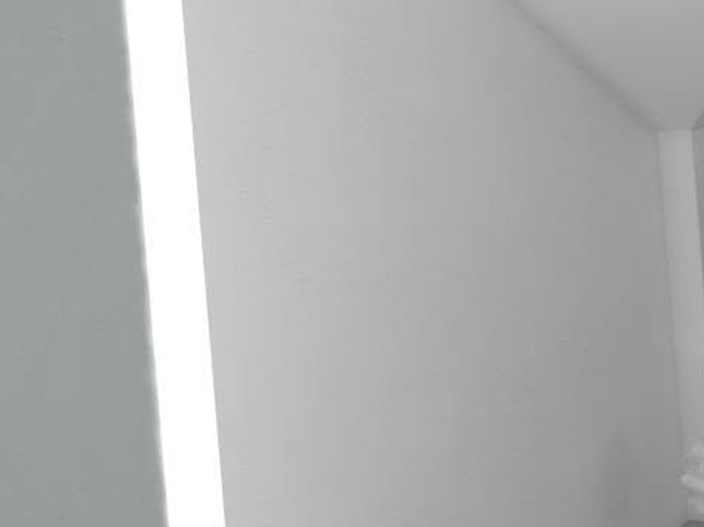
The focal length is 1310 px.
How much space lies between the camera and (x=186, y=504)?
2.93 m

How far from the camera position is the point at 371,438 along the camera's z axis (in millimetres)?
3333

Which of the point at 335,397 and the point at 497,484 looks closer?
the point at 335,397

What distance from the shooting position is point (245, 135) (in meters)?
2.92

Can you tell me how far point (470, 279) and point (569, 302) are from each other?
0.65 metres

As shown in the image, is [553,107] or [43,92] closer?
[43,92]

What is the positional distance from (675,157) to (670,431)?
102cm

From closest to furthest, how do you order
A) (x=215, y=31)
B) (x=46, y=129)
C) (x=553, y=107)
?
(x=215, y=31) < (x=46, y=129) < (x=553, y=107)

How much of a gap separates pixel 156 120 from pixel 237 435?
71 cm

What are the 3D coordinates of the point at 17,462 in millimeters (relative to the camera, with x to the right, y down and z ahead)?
(-804, 474, 3233)

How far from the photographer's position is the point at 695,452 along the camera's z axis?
4255 mm

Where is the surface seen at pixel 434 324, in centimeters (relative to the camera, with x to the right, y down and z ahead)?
(22, 16, 359)

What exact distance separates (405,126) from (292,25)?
1.73 ft

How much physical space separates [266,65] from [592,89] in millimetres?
1777

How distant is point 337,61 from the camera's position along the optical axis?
3211 millimetres

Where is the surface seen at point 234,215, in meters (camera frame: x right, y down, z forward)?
(-0.26, -0.11, 2.90)

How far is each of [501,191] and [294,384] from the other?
1121 mm

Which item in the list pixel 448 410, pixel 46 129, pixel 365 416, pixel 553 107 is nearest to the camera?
pixel 46 129

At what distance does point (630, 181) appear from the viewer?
4691 millimetres

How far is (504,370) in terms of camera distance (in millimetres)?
3903

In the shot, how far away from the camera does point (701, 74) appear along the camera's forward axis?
170 inches

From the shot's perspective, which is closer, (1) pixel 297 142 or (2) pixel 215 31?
(2) pixel 215 31

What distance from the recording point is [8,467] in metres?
3.25
